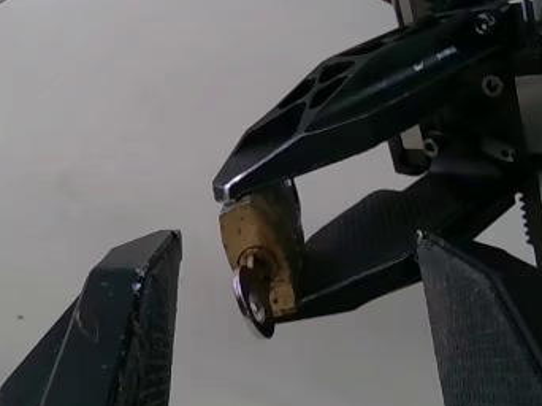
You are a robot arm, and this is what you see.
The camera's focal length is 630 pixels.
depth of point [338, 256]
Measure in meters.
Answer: approx. 0.134 m
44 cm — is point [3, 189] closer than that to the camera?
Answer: yes
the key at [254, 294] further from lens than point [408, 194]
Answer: no
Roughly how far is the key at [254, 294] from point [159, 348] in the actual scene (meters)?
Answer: approx. 0.043 m
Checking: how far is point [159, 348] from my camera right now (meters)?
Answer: approx. 0.079 m
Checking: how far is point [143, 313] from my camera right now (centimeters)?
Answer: approx. 7.3 cm
